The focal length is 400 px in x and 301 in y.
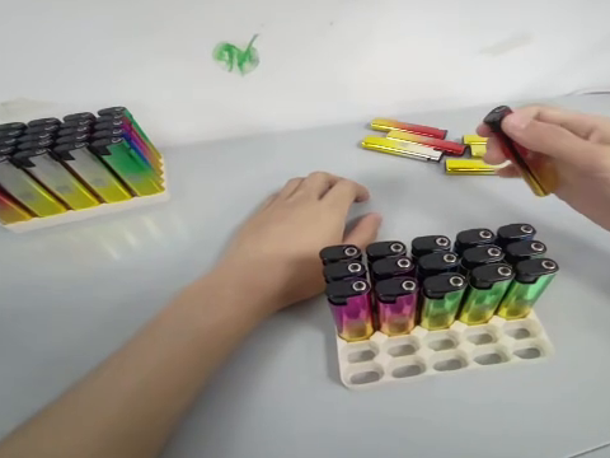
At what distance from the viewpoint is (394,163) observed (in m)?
0.37

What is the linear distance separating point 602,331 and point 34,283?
37.9 cm

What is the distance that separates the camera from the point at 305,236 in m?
0.26

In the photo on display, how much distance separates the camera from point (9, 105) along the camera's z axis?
38.7cm

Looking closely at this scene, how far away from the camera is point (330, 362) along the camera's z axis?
24.6 centimetres

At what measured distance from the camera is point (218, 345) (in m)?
0.23

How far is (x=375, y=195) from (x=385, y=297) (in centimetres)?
18.3

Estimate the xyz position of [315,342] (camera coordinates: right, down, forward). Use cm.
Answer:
(0.9, 8.8, 25.5)

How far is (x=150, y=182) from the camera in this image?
0.35m

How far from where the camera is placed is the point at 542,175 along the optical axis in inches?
8.81

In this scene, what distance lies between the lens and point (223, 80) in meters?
0.38

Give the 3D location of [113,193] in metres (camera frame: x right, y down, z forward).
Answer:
(-0.145, -0.040, 0.351)

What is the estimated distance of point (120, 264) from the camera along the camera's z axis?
1.175 ft

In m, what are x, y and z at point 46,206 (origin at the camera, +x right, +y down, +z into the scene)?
(-0.190, -0.025, 0.352)
